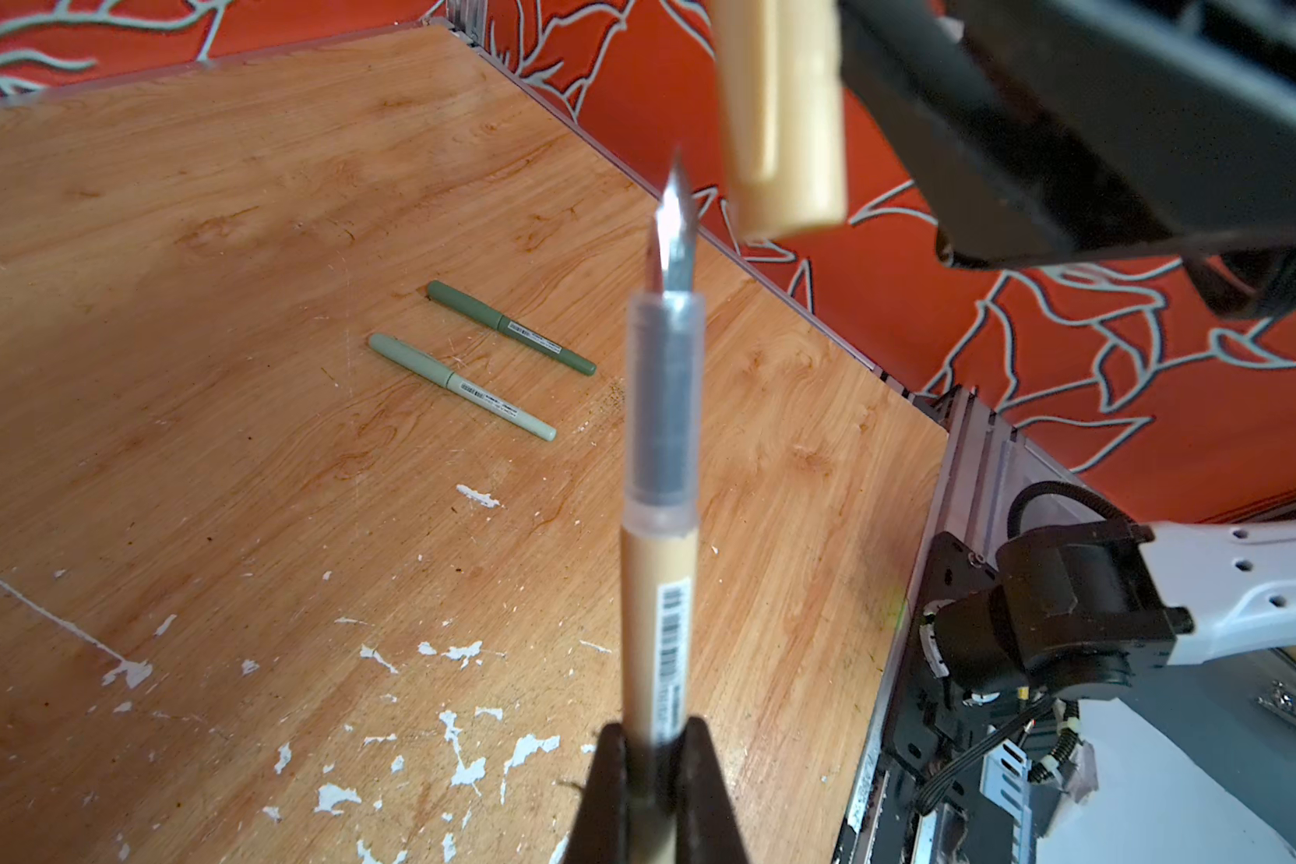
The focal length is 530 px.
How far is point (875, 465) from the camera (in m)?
0.485
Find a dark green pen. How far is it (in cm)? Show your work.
Pixel: (438, 290)
Endpoints: (428, 286), (596, 369)
Span in pixels = sqrt((596 - 428)^2 + (369 - 286)^2) = 187 px
Actual span ≈ 14.0 cm
Distance = focal length * actual span / span in pixels = 530 * 14.0 / 187 = 39.7 cm
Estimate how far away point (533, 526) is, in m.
0.343
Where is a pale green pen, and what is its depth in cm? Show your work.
Pixel: (417, 361)
Endpoints: (370, 337), (555, 434)
Span in pixels = sqrt((555 - 370)^2 + (434 - 337)^2) = 209 px
Actual span ≈ 14.1 cm
Distance = focal length * actual span / span in pixels = 530 * 14.1 / 209 = 35.8 cm
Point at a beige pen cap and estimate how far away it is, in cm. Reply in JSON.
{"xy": [775, 37], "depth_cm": 5.0}
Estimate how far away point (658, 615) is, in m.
0.075
